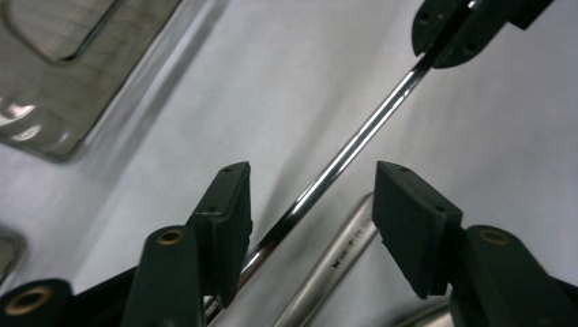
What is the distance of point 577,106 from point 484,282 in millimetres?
147

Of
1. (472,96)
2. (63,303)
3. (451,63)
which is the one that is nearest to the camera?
(63,303)

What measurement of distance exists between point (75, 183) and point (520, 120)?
21.0 centimetres

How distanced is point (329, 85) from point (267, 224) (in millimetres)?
75

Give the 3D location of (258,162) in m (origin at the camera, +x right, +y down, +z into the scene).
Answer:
(-0.014, -0.001, 0.136)

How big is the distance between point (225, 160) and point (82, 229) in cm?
6.8

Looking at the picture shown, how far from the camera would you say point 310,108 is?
14.4 cm

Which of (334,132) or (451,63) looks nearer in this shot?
(451,63)

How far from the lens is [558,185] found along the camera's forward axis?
0.130 metres

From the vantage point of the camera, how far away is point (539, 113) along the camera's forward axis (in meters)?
0.142

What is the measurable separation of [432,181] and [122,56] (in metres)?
0.155

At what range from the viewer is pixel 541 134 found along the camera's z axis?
13.8 centimetres

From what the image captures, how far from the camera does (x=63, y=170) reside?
136 mm

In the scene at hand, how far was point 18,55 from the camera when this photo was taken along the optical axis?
9.9cm

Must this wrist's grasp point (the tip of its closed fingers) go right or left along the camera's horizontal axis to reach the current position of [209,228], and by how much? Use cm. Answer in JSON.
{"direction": "left", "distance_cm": 2.8}

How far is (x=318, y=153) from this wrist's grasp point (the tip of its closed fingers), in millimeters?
27

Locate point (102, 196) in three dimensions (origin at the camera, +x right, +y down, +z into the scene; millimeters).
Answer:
(-83, 15, 132)

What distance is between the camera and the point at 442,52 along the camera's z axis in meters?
0.091

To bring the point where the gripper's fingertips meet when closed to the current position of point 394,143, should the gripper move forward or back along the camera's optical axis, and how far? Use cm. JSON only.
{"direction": "forward", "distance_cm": 2.4}

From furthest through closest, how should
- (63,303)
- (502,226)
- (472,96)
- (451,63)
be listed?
1. (472,96)
2. (502,226)
3. (451,63)
4. (63,303)

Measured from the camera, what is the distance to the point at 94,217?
0.423 feet

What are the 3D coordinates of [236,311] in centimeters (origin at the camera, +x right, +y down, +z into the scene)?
(-2.1, 5.8, 11.6)

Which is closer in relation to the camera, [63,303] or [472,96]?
[63,303]

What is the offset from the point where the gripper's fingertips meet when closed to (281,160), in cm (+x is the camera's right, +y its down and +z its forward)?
(-1.3, -0.9, 2.3)

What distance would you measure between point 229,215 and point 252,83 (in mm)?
96

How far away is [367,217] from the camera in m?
0.126

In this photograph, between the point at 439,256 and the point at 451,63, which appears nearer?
the point at 439,256
